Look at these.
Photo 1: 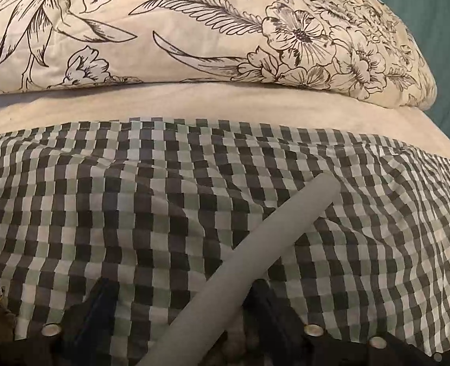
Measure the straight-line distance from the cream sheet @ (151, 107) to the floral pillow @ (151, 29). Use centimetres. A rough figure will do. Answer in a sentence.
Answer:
The actual distance between the cream sheet @ (151, 107) and the floral pillow @ (151, 29) is close to 8cm.
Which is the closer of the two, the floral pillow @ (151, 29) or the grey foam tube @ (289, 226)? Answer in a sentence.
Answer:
Between the grey foam tube @ (289, 226) and the floral pillow @ (151, 29), the nearer to the camera turns out to be the grey foam tube.
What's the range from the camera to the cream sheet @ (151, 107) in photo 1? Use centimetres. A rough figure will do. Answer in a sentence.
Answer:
The cream sheet @ (151, 107) in photo 1 has a depth from the camera of 21cm.
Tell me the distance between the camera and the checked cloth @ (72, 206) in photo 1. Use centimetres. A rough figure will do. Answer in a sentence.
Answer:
The range from the camera to the checked cloth @ (72, 206) in photo 1 is 12cm.
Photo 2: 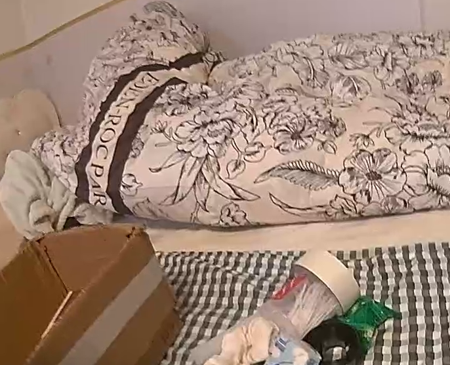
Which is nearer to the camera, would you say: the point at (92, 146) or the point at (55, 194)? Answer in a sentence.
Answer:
Between the point at (92, 146) and the point at (55, 194), the lens is nearest to the point at (92, 146).
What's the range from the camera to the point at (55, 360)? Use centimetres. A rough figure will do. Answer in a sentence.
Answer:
In this image, the depth of the point at (55, 360) is roughly 31cm.
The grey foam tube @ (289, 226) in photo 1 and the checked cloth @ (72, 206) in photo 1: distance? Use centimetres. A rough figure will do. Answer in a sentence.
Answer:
The Euclidean distance from the grey foam tube @ (289, 226) in photo 1 to the checked cloth @ (72, 206) in photo 1 measures 13cm.
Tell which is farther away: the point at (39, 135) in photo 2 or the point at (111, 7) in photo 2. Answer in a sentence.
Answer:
Comparing the point at (39, 135) in photo 2 with the point at (111, 7) in photo 2, the object at greater depth is the point at (39, 135) in photo 2.
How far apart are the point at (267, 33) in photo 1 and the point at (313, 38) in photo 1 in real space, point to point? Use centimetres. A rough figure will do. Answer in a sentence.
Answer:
The straight-line distance between the point at (267, 33) in photo 1 and the point at (313, 38) in photo 1 is 7cm.
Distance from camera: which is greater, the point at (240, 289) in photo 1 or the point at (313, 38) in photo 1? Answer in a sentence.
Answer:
Checking the point at (240, 289) in photo 1 against the point at (313, 38) in photo 1, the farther from the camera turns out to be the point at (313, 38) in photo 1.
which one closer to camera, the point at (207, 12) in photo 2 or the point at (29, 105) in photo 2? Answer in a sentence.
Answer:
Looking at the point at (207, 12) in photo 2 and the point at (29, 105) in photo 2, the camera sits closer to the point at (207, 12) in photo 2.
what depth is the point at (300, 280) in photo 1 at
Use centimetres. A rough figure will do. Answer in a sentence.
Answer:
The camera is separated from the point at (300, 280) in photo 1 by 12cm.
